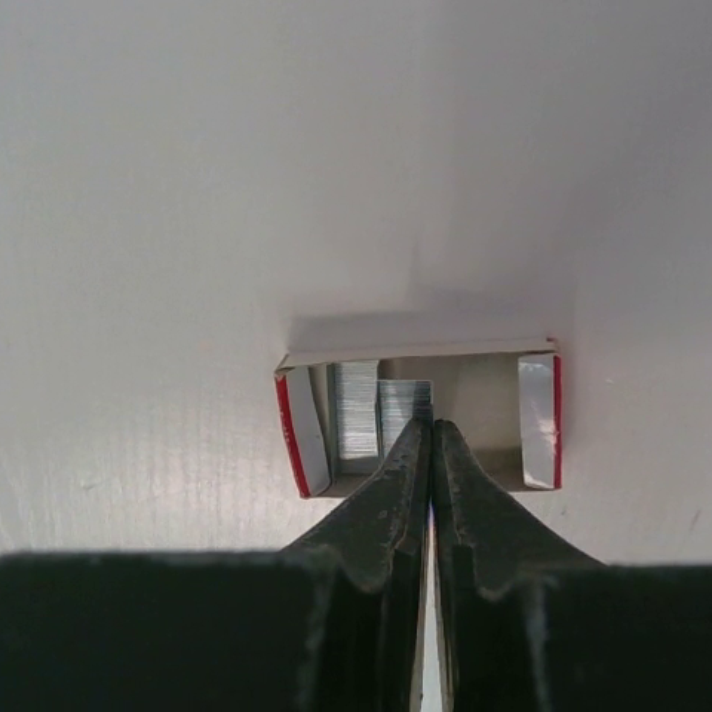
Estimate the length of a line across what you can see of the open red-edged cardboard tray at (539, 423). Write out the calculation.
Physical span ≈ 6.8 cm
Opposite edges: (282, 423), (561, 413)
Span in the image = √((561 - 282)² + (423 - 413)²) = 279 px
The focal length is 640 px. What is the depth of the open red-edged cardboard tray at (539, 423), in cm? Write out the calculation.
Distance from the camera = focal length · physical span / span in the image = 640 · 6.8 / 279 = 15.6 cm
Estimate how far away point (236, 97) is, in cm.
13.9
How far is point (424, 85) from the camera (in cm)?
13.5
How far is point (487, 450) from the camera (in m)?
0.16
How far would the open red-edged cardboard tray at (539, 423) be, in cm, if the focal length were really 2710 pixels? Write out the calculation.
Distance from the camera = focal length · physical span / span in the image = 2710 · 6.8 / 279 = 66.1 cm
